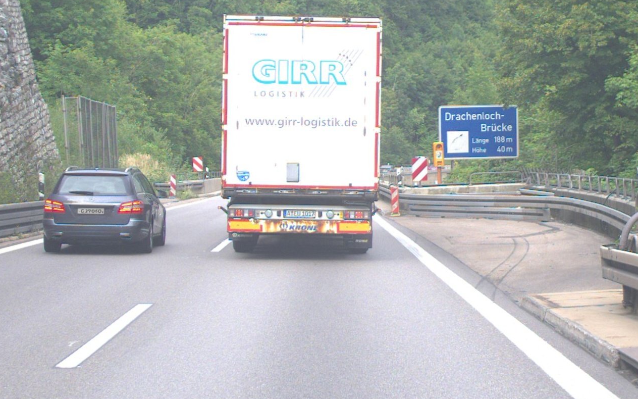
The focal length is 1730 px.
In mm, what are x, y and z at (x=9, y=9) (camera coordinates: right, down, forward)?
(-8454, -5160, 47390)

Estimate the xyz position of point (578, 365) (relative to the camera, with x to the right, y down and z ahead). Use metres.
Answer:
(2.00, 1.27, 13.30)

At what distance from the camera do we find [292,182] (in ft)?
89.2

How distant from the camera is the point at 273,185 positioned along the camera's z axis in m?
27.0

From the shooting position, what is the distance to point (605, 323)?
15.3 metres

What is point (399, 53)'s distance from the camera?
87.1 ft

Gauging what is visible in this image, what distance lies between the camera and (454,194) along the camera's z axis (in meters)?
53.9

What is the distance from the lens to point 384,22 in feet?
87.9

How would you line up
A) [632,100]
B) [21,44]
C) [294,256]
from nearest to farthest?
[294,256]
[21,44]
[632,100]

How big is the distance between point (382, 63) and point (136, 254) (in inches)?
203

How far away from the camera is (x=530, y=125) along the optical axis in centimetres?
6517

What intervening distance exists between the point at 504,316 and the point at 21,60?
3146 cm

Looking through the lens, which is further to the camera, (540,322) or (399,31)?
(399,31)

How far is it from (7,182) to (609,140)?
3021 centimetres

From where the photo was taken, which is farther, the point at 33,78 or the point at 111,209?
the point at 33,78

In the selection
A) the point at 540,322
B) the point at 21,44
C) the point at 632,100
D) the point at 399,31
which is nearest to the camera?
the point at 540,322

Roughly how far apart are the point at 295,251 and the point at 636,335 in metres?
16.5

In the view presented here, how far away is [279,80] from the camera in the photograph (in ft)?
88.4

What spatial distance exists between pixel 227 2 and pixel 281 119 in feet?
6.63

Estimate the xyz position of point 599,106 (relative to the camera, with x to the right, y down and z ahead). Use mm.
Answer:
(9196, -3033, 56618)

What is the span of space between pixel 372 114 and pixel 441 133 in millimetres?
30859

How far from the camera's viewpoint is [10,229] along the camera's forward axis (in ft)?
112

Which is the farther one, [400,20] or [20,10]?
[20,10]
